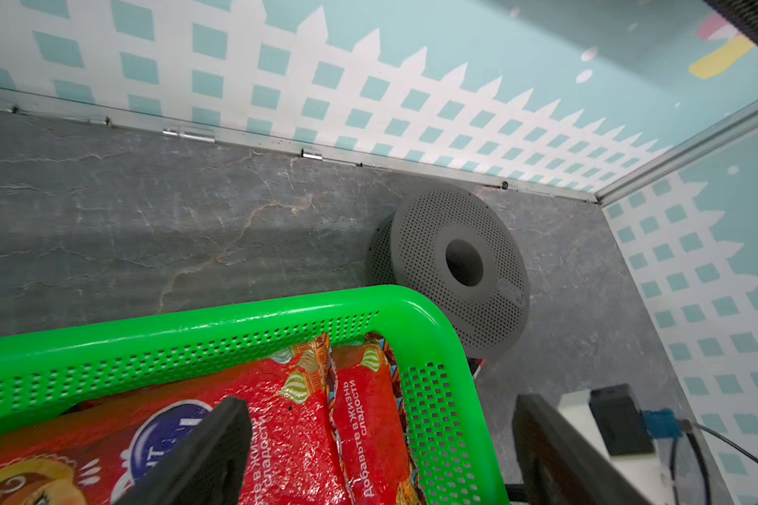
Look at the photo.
camera-to-red candy bag @ (37, 480) distance (cm): 18.0
required lateral move for the red candy bag @ (37, 480): left
the green basket @ (11, 381) horizontal side vs hand: left
axial distance tip to the grey spool @ (442, 249) (cm): 26.5
forward distance from the fingertips along the tool axis to the green basket @ (11, 381) (cm): 6.4
L/R of the grey spool @ (442, 249) w.r.t. gripper: right
